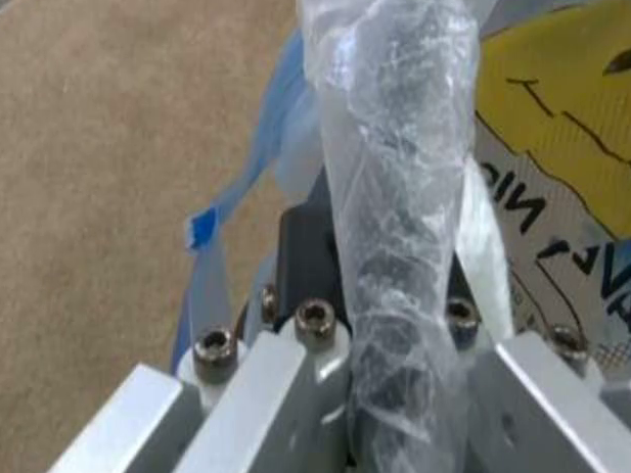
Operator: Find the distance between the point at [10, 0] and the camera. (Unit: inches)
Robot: Around 24.9 inches.
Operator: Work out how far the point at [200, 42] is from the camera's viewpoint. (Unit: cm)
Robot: Around 64.0 centimeters.
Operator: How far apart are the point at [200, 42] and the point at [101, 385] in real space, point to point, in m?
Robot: Around 0.356 meters.
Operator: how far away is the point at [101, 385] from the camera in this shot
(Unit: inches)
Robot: Around 17.1 inches.
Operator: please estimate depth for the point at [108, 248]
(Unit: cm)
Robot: Around 49.1 centimeters.
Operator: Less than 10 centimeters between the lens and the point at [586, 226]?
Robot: No.
